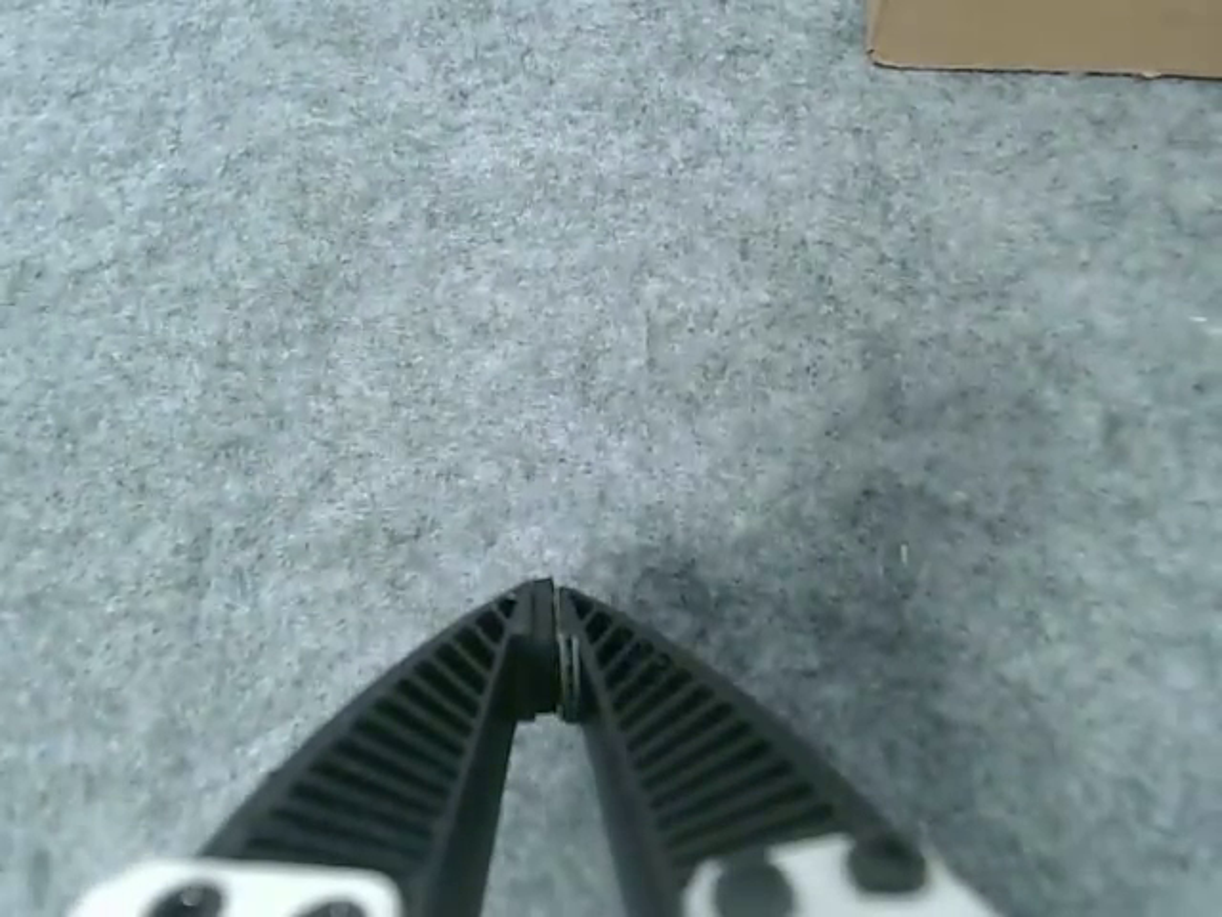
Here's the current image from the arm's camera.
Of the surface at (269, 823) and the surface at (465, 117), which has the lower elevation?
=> The surface at (465, 117)
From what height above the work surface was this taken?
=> 16.7cm
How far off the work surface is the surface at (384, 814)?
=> 7.8cm
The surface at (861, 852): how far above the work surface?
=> 8.5cm
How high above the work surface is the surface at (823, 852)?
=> 8.5cm
